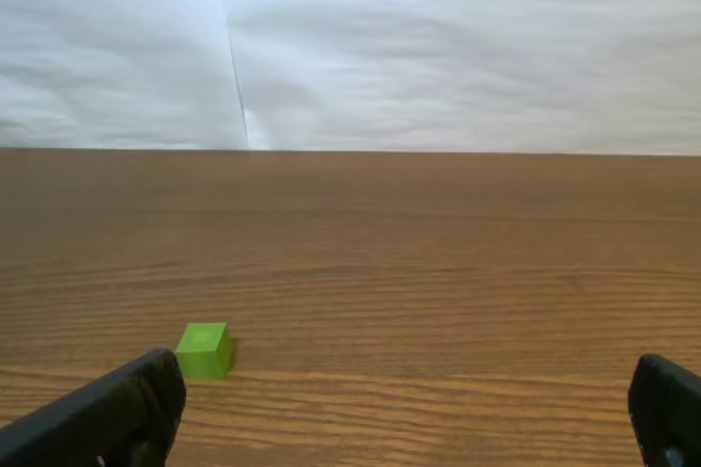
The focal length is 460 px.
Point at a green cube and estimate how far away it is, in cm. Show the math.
Position in the image: (204, 350)
Edge pixels: (204, 323), (204, 378)
Span in pixels = 378 - 323 = 55 px
Real span ≈ 3.6 cm
Distance = focal length · real span / span in pixels = 460 · 3.6 / 55 = 30.1 cm
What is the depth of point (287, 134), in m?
0.616
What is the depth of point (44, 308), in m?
0.362
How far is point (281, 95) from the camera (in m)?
0.586
